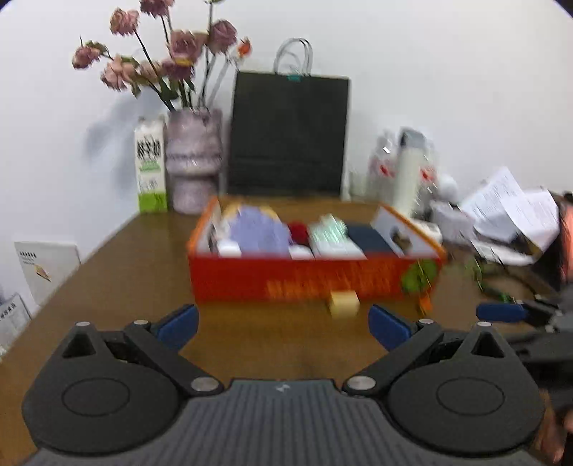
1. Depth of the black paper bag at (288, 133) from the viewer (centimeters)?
52.4 cm
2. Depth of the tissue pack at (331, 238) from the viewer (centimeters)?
39.2 cm
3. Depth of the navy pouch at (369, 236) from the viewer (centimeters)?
44.5 cm
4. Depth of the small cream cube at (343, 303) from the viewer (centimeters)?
29.4 cm
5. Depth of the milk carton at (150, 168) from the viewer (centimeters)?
53.8 cm
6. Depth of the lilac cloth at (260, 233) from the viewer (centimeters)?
38.2 cm
